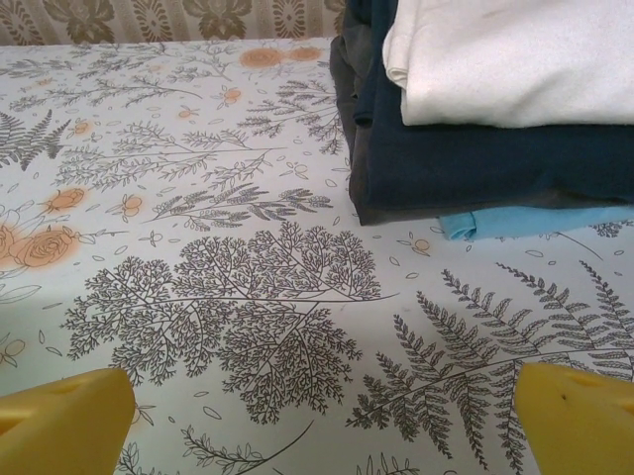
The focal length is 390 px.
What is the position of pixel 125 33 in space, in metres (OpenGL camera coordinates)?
(-0.206, 0.216, -0.405)

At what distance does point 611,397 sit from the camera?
0.071 meters

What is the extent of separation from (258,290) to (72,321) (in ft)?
0.299

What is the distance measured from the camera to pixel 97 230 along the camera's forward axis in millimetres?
225

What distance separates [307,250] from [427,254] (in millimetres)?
64

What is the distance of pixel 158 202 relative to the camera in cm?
23.8

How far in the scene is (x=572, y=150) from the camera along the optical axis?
165 millimetres

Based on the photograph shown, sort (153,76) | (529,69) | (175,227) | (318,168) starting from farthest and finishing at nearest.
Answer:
(153,76) → (318,168) → (175,227) → (529,69)

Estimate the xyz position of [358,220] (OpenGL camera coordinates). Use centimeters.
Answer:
(2.2, 1.0, -22.3)

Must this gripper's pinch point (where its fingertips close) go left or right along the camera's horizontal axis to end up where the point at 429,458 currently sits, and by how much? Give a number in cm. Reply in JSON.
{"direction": "right", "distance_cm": 4.0}

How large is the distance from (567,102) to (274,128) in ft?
0.612

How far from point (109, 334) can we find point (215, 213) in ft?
0.283

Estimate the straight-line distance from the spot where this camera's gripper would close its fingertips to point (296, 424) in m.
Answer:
0.073

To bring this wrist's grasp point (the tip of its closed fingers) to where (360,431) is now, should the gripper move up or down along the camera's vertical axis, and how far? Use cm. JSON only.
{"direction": "down", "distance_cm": 4.1}

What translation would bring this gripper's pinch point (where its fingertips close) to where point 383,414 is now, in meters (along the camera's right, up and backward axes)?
(0.025, -0.036, -0.062)

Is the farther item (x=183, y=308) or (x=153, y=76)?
(x=153, y=76)

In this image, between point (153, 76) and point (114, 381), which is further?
point (153, 76)

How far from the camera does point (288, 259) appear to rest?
207mm

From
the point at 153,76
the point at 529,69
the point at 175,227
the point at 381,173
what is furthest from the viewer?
the point at 153,76

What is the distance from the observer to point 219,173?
254 millimetres

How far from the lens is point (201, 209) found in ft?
0.765

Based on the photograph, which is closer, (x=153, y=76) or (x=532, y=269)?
(x=532, y=269)

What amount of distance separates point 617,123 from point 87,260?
264 millimetres

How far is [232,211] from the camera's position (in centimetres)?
23.1

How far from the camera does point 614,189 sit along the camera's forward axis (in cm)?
17.1

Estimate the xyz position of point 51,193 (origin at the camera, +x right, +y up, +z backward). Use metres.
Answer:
(-0.174, 0.028, -0.247)

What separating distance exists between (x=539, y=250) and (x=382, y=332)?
99mm
